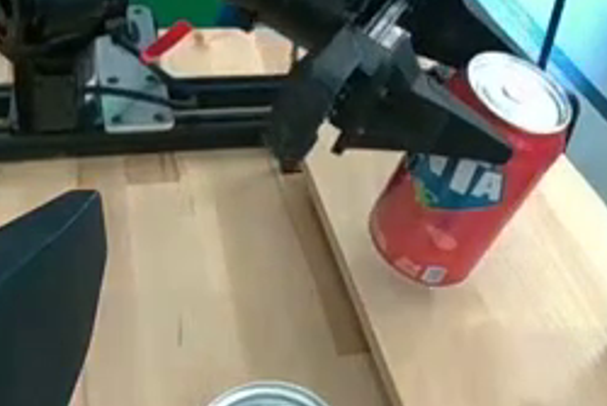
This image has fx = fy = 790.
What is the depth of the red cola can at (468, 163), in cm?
41.6
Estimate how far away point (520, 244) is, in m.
0.495
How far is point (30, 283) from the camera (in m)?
0.084
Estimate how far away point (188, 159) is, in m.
0.596
